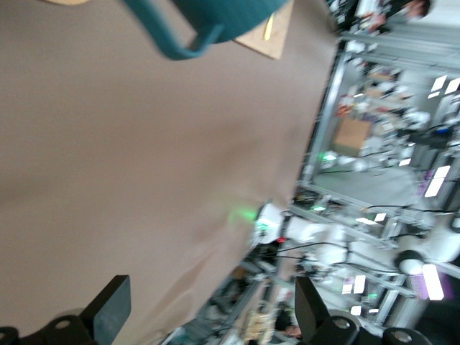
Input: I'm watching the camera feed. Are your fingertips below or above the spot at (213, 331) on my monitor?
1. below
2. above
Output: 2
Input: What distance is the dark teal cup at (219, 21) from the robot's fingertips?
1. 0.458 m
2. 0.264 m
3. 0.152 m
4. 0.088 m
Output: 3
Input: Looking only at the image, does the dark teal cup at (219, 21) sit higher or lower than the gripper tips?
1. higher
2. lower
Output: 1
